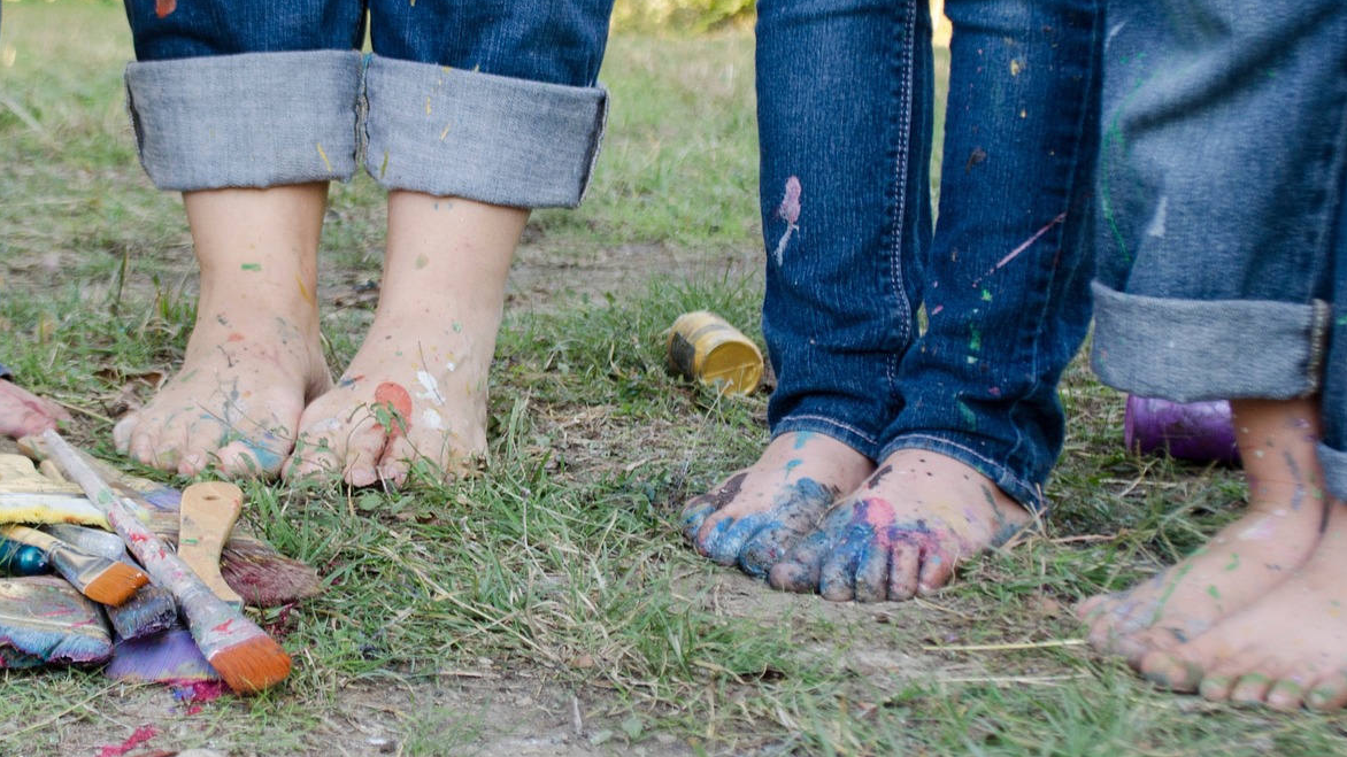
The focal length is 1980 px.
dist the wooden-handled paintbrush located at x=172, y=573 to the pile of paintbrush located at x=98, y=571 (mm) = 28
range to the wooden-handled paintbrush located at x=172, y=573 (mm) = 758
